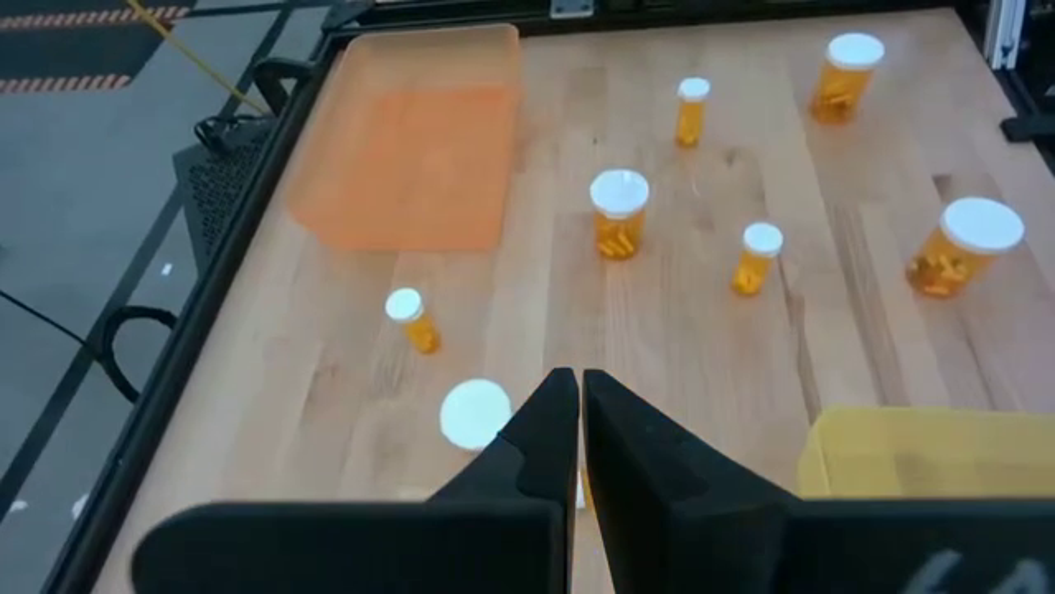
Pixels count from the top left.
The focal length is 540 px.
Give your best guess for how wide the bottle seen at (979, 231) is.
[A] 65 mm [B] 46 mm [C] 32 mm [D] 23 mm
B
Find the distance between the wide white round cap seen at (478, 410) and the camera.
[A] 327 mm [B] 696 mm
A
